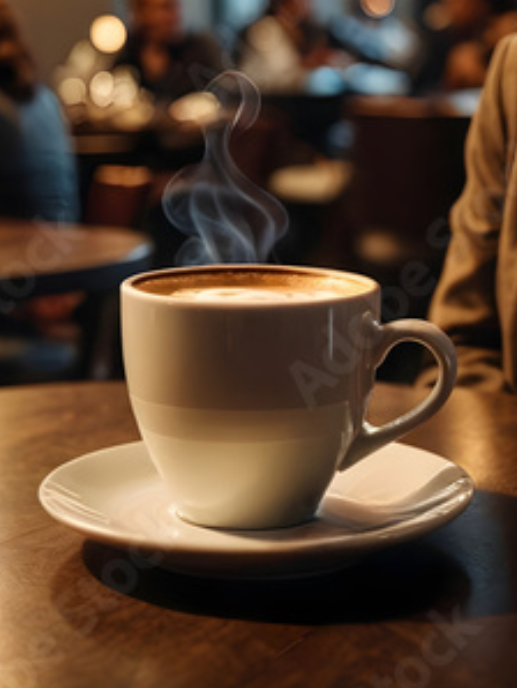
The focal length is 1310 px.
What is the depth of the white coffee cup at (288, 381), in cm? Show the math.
Endpoints: (126, 387), (454, 387)
Physical span: about 19.2 cm
Apparent span = 454 - 126 = 328 px
Depth = focal length * physical span / apparent span = 1310 * 19.2 / 328 = 76.7 cm
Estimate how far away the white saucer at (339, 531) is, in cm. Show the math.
Endpoints: (38, 499), (469, 504)
Physical span: about 26.0 cm
Apparent span = sqrt((469 - 38)^2 + (504 - 499)^2) = 431 px
Depth = focal length * physical span / apparent span = 1310 * 26.0 / 431 = 79.0 cm
